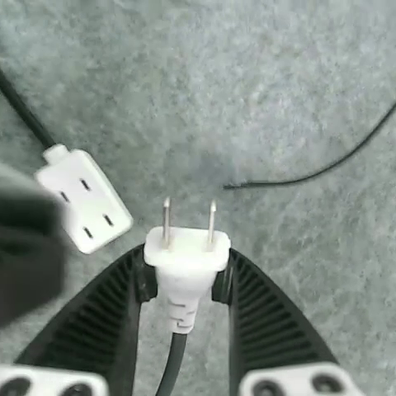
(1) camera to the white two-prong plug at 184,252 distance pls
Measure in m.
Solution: 0.124
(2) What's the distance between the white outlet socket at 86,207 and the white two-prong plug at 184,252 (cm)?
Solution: 9.7
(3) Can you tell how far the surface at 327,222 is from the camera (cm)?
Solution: 24.4
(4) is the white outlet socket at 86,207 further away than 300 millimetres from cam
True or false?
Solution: False.
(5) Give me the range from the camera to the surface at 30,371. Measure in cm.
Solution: 7.4
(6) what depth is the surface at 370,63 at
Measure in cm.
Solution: 22.7
